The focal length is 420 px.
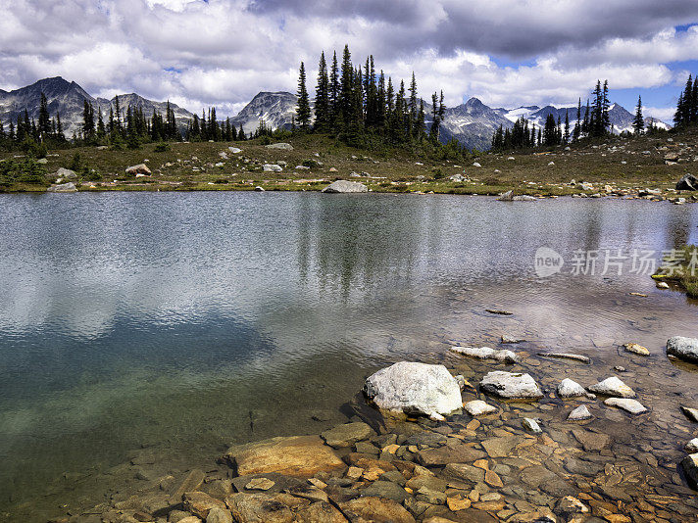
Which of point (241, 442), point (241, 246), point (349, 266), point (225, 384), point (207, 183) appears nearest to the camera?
point (241, 442)

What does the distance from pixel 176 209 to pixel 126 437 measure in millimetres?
36072

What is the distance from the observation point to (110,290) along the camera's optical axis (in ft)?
52.3

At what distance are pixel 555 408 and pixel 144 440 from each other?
782cm

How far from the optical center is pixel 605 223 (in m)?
34.7

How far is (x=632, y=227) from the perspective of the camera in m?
32.8

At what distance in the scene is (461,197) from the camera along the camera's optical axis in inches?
2236

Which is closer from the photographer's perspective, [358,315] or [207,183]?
[358,315]

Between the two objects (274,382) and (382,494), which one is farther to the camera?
(274,382)

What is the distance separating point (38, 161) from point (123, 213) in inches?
1882

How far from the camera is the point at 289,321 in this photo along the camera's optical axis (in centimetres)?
1315

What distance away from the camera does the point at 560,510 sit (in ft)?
19.2

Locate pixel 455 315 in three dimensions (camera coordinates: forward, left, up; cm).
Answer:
(1360, -344, -175)

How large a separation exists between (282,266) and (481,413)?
13119 mm

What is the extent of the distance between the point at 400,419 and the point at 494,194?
184 ft

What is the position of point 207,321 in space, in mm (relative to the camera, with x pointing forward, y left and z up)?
(13022, 4298, -1833)

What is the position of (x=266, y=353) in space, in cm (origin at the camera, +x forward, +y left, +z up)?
(1107, 214, -238)

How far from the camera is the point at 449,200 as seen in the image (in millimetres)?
52723

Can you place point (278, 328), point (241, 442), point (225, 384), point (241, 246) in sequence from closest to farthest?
point (241, 442), point (225, 384), point (278, 328), point (241, 246)

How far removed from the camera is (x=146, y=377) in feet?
32.3

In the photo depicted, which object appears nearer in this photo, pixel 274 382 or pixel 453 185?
pixel 274 382

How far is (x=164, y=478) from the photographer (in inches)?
264

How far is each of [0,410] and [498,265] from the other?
61.2ft
